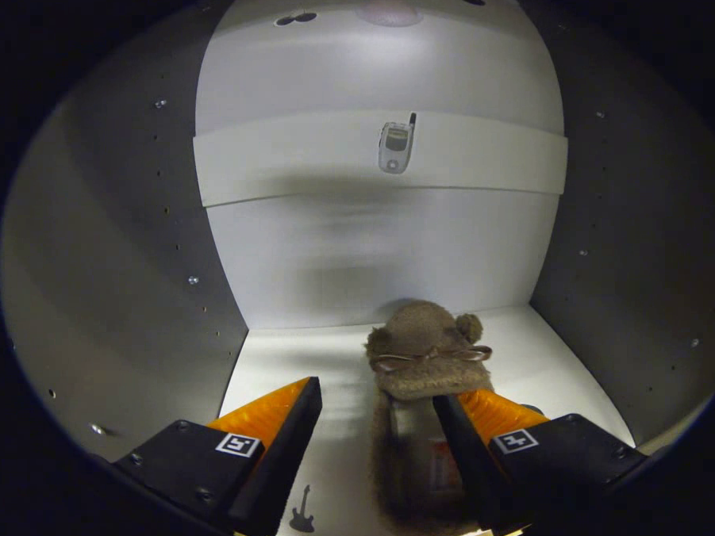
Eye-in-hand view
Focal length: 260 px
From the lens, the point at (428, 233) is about 22 centimetres away.
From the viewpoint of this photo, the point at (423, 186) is 19 centimetres away.
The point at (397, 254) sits 23 centimetres from the camera.
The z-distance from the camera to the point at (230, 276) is 23 centimetres.
